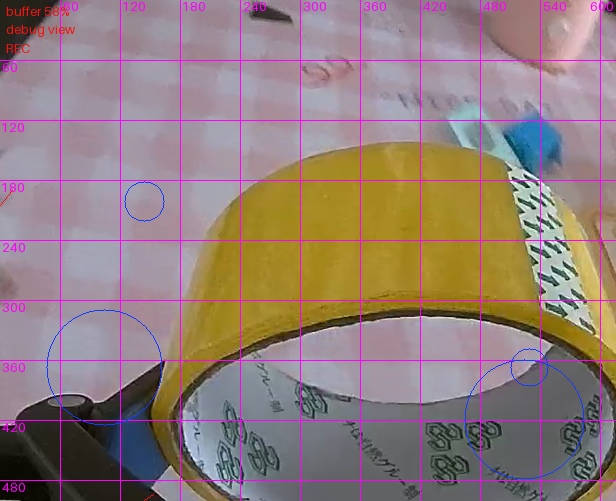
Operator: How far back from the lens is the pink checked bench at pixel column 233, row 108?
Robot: The picture puts the pink checked bench at pixel column 233, row 108 at a depth of 40.8cm.
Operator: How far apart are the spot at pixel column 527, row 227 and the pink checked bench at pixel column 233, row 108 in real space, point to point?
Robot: From the spot at pixel column 527, row 227 to the pink checked bench at pixel column 233, row 108 it is 32.2cm.
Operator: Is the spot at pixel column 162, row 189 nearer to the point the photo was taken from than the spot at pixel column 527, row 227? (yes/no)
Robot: no
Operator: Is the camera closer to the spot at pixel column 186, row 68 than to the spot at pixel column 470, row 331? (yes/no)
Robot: no
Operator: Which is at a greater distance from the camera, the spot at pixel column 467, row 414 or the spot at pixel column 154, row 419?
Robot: Of the two, the spot at pixel column 467, row 414 and the spot at pixel column 154, row 419, the farther is the spot at pixel column 467, row 414.
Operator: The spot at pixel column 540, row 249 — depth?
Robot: From the lens, the spot at pixel column 540, row 249 is about 10.3cm away.
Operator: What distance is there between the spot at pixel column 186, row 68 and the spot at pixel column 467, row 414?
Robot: The distance of the spot at pixel column 186, row 68 from the spot at pixel column 467, row 414 is about 34.1cm.
